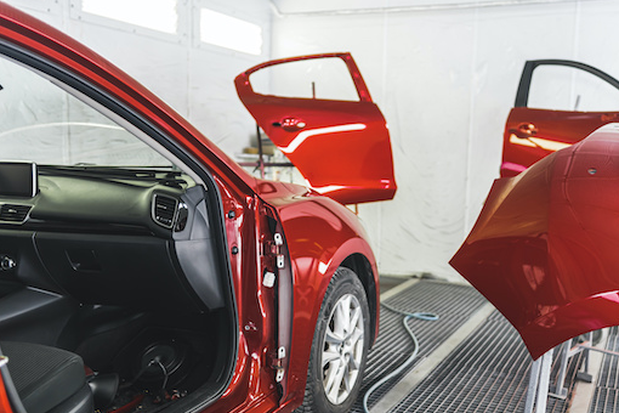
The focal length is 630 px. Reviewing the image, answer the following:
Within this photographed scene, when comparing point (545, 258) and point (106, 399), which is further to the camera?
point (106, 399)

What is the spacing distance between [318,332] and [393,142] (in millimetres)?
3972

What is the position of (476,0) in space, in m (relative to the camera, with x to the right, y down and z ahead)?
(1.52, -1.86, 5.72)

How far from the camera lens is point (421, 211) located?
20.0 ft

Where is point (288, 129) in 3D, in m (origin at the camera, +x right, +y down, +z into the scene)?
(-0.12, -0.46, 3.86)

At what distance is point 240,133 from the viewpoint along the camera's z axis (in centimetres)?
617

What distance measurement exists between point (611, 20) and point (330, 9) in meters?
2.63

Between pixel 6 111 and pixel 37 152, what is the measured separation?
42cm

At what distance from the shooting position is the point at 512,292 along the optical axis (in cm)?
162

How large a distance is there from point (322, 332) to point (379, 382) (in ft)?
2.90

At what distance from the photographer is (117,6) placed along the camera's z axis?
482 centimetres

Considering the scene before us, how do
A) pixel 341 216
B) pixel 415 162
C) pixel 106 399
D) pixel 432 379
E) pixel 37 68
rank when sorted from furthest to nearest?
pixel 415 162 → pixel 432 379 → pixel 341 216 → pixel 106 399 → pixel 37 68

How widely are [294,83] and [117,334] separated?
14.4 feet

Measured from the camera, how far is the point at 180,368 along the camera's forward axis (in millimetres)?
2473

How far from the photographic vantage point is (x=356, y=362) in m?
2.82

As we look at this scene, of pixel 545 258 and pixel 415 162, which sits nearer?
pixel 545 258

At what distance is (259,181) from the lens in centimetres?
226

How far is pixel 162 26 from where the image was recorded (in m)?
5.24

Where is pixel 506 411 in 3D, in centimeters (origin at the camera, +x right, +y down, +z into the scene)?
(93, 96, 287)

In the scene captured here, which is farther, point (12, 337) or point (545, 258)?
point (12, 337)

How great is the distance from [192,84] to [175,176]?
11.2 feet

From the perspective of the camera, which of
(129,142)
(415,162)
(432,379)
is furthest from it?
(415,162)

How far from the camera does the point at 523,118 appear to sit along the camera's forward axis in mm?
4344
